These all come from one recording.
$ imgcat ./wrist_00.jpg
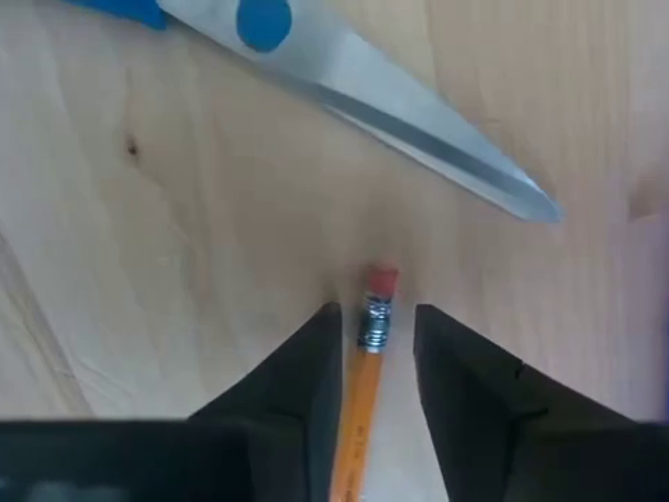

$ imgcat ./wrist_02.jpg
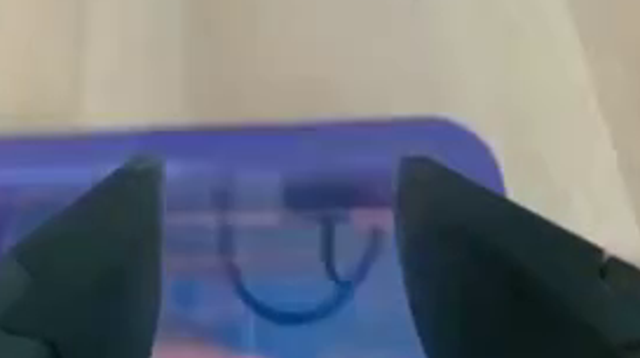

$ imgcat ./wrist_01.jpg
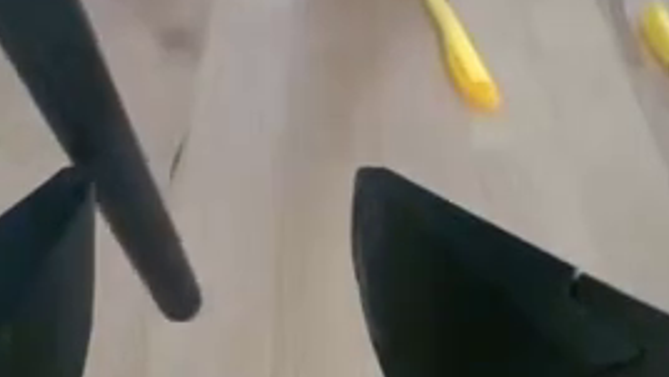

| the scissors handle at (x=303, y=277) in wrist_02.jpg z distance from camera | 31 centimetres |
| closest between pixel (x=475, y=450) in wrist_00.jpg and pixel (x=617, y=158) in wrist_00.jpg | pixel (x=475, y=450) in wrist_00.jpg |
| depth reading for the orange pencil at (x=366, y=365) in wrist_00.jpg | 11 centimetres |
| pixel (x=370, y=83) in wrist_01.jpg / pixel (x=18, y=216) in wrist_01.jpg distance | 37 centimetres |
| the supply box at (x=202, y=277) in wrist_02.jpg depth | 31 centimetres |
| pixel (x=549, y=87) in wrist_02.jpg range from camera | 37 centimetres |
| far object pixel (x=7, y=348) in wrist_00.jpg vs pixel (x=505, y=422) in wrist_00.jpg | pixel (x=7, y=348) in wrist_00.jpg |
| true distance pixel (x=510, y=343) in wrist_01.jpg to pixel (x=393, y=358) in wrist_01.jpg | 3 centimetres |
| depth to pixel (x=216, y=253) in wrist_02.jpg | 31 centimetres |
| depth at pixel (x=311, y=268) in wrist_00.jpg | 10 centimetres |
